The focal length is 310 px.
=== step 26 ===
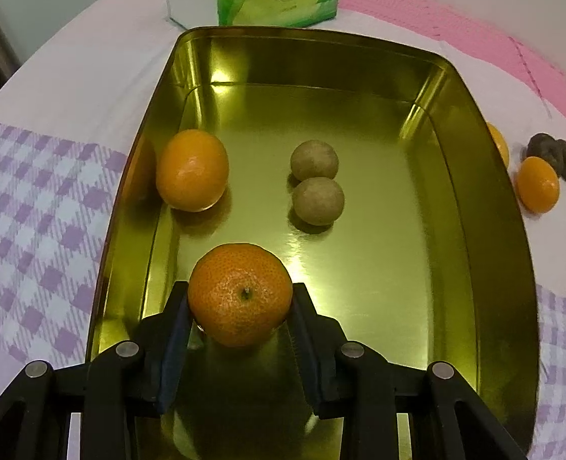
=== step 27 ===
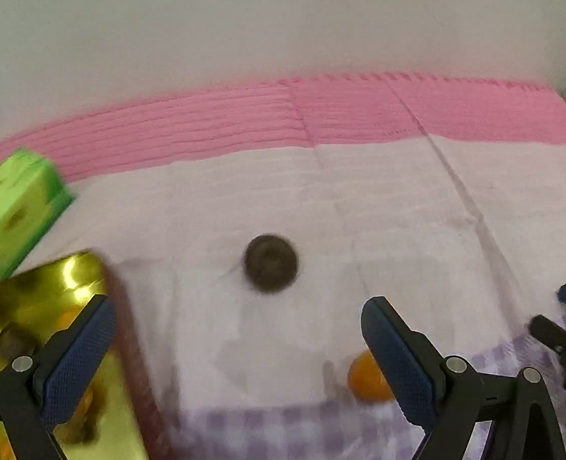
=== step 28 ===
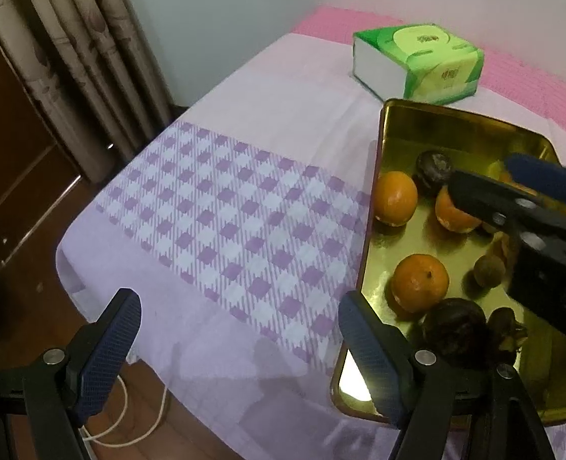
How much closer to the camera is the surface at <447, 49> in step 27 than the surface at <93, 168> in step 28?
52.8 centimeters
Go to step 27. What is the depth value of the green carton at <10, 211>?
about 21.3 centimeters
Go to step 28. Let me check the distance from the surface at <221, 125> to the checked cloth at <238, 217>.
about 12.1 centimeters
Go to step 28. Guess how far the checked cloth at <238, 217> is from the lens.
about 25.1 centimeters
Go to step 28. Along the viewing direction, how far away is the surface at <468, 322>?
about 15.1 centimeters
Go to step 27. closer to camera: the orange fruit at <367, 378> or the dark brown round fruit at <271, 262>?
the orange fruit
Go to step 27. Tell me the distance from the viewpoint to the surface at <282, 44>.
about 36.5 centimeters
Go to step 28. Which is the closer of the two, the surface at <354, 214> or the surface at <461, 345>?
the surface at <461, 345>
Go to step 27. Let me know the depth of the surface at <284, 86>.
about 39.7 centimeters
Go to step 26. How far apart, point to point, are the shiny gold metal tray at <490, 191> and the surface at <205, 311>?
about 14.9 centimeters
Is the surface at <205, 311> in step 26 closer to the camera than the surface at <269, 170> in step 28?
yes
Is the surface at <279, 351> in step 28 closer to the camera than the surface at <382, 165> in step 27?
yes
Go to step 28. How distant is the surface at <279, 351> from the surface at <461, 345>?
about 11.5 centimeters
